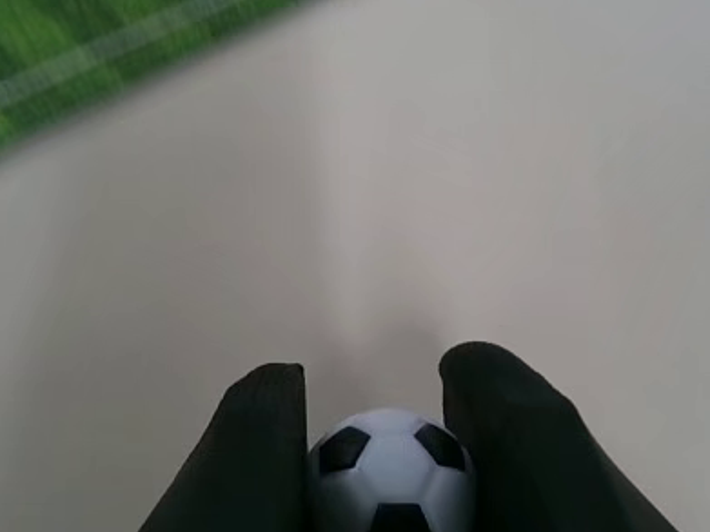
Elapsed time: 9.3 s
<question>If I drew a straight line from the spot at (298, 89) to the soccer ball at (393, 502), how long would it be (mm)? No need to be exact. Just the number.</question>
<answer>109</answer>
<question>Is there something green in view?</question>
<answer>Yes, there is a green area in the top-left corner.</answer>
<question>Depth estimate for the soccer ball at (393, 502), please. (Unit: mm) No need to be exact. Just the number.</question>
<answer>73</answer>
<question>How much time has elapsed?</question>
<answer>9.3 s</answer>
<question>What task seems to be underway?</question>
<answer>Gripping a small ball</answer>
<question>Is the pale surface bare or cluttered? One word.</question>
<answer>Bare</answer>
